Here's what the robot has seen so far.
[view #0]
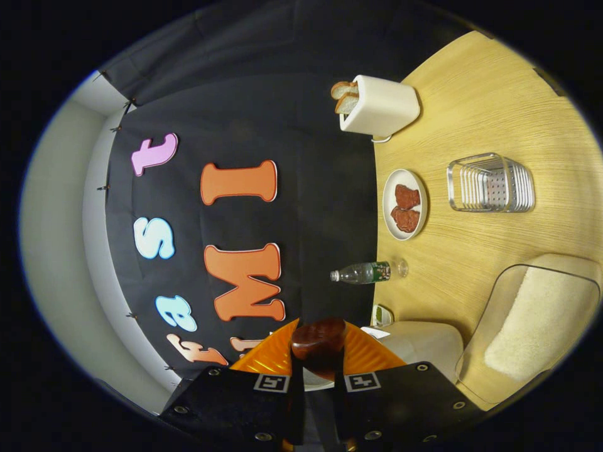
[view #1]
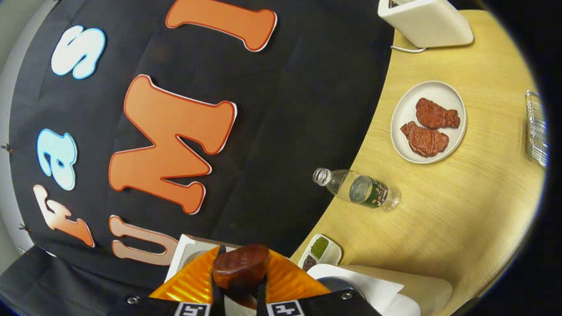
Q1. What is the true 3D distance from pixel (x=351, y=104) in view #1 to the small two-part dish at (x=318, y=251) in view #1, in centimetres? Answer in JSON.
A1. {"value_cm": 51.9}

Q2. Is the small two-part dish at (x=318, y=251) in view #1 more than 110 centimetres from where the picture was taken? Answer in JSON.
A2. {"value": false}

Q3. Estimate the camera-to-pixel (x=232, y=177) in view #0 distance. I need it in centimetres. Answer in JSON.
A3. {"value_cm": 69.9}

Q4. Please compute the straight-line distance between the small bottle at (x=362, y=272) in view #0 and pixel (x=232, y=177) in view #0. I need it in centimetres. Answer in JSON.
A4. {"value_cm": 57.9}

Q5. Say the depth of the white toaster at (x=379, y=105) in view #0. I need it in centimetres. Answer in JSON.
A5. {"value_cm": 35.0}

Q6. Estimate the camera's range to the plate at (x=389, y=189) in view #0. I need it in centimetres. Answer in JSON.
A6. {"value_cm": 59.3}

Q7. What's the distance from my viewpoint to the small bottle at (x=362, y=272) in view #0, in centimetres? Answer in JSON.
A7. {"value_cm": 51.1}

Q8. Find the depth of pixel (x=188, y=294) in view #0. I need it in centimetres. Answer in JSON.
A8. {"value_cm": 72.1}

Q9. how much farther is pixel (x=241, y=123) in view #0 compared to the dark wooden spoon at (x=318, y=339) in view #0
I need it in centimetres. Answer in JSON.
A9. {"value_cm": 59.6}

